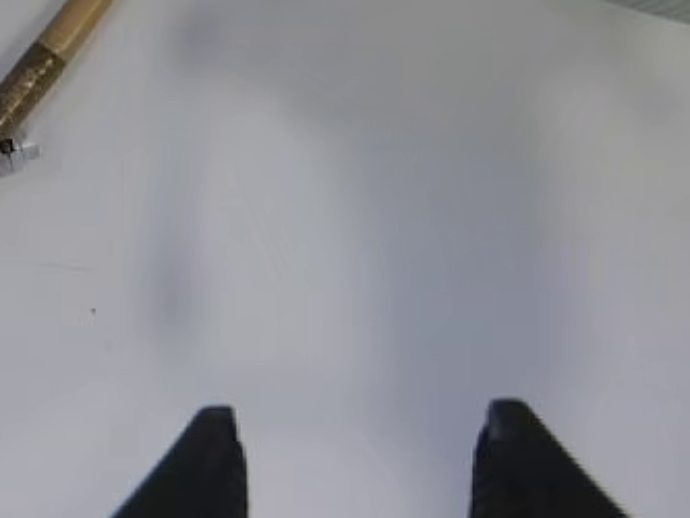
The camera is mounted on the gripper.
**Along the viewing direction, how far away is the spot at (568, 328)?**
roughly 39.1cm

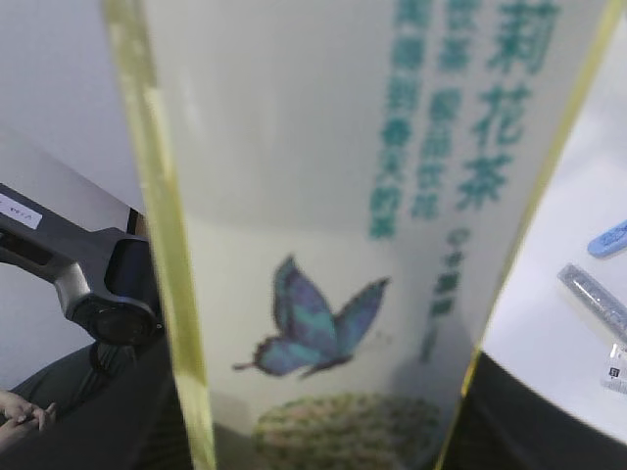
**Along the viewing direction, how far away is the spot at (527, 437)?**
roughly 6.6cm

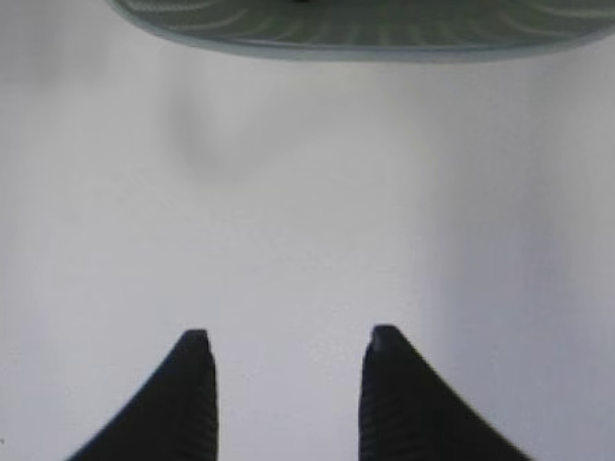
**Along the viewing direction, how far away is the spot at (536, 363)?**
roughly 26.6cm

